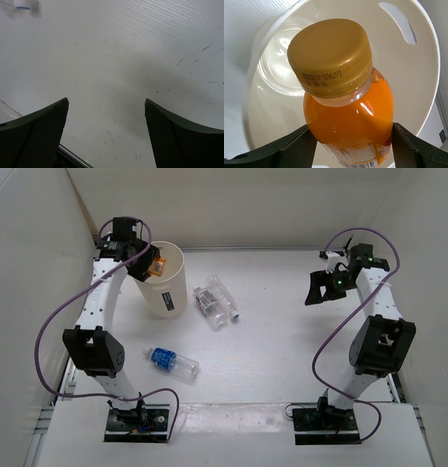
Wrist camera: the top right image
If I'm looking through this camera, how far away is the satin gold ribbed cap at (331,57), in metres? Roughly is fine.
0.07

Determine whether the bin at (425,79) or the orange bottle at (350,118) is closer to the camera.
orange bottle

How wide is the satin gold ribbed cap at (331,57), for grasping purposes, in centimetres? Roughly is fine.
4

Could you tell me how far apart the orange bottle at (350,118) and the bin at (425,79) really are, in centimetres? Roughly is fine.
13

